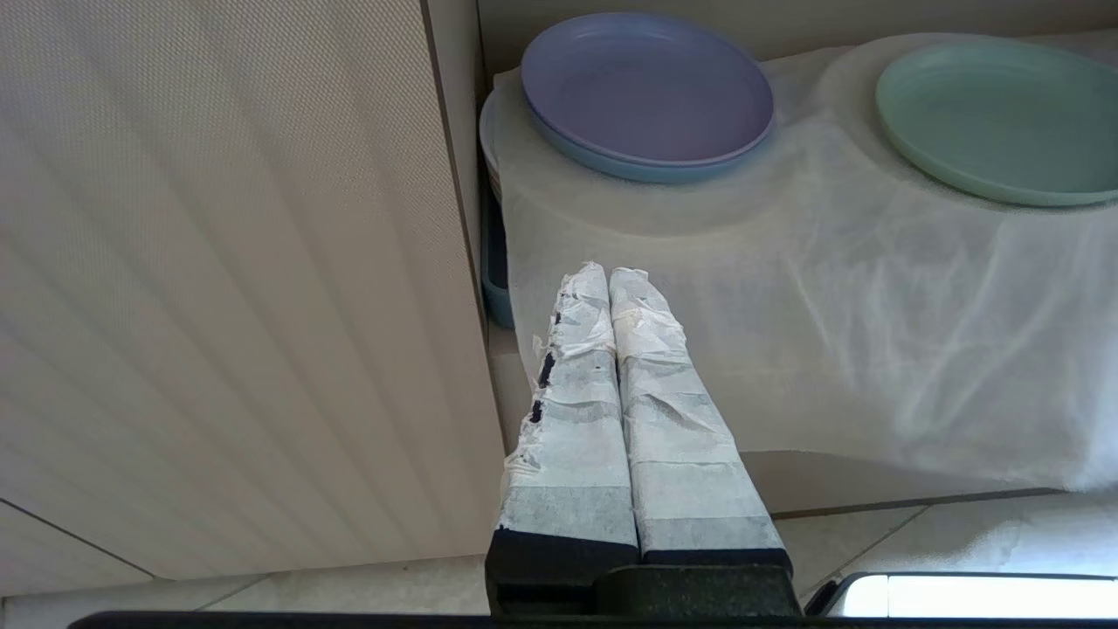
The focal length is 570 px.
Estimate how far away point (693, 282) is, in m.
0.355
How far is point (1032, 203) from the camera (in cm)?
38.0
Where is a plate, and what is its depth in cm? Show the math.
Pixel: (646, 88)
Endpoints: (521, 69), (773, 109)
Size in pixels = sqrt((773 - 521)^2 + (109 - 69)^2) = 255 px
Actual size ≈ 19.2 cm
Depth = focal length * actual size / size in pixels = 570 * 19.2 / 255 = 42.9 cm
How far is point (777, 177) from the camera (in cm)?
40.3
